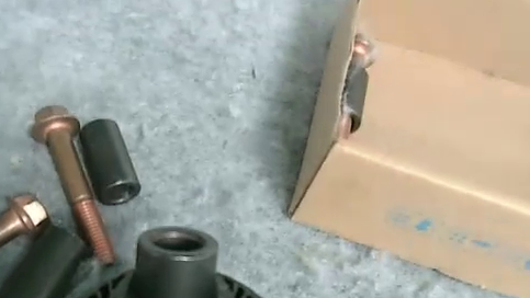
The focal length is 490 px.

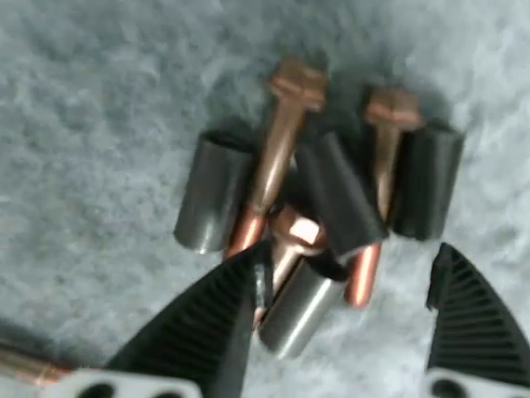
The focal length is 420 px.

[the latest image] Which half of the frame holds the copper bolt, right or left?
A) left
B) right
B
